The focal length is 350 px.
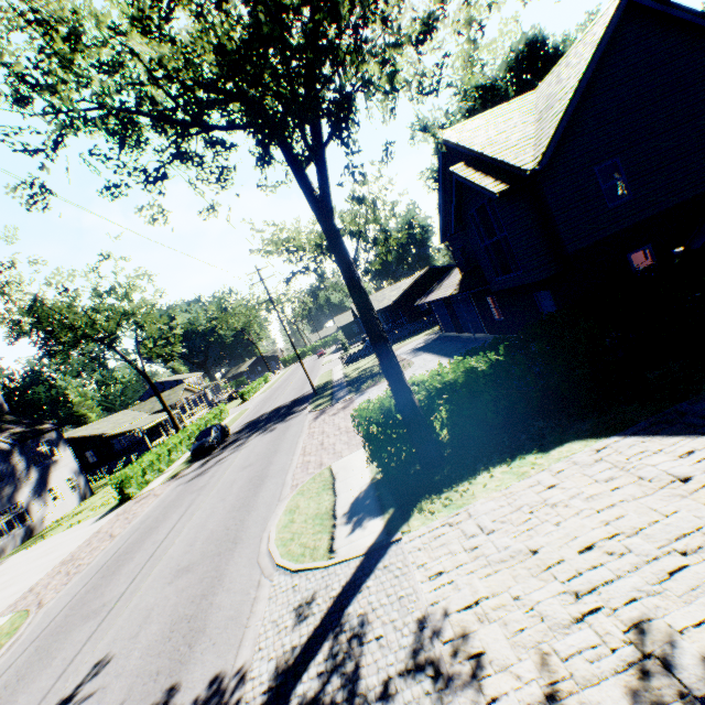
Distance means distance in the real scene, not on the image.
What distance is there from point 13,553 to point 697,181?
42.0m

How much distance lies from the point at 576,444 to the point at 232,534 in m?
10.3

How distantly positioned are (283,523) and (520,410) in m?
7.61

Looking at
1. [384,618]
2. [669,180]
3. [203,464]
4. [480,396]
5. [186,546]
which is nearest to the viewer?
[384,618]

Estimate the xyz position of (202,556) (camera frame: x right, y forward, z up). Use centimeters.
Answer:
(-462, 1084, -628)

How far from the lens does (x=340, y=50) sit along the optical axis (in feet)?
23.8

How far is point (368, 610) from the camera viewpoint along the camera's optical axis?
605 cm

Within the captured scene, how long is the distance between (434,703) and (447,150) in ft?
68.4

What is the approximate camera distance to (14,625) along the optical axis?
1186 centimetres

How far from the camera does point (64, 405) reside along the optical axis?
246 feet

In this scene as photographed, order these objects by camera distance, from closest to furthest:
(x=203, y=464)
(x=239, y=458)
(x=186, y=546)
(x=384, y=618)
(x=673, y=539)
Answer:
(x=673, y=539)
(x=384, y=618)
(x=186, y=546)
(x=239, y=458)
(x=203, y=464)

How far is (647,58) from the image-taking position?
43.1ft

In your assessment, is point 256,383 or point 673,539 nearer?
point 673,539

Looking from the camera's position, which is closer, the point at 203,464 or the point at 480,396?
the point at 480,396

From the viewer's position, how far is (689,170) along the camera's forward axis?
13.5m

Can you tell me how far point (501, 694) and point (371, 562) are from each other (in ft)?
11.0

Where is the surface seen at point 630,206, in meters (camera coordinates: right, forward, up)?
(10.62, 13.46, 5.57)

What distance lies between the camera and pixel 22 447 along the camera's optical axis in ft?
92.6

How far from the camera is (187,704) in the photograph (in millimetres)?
5871

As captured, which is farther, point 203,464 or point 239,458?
point 203,464

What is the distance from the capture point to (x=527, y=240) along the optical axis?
13.9 meters

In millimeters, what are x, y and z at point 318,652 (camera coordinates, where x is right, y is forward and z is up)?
(-539, 5660, -4820)

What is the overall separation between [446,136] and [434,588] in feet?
62.0
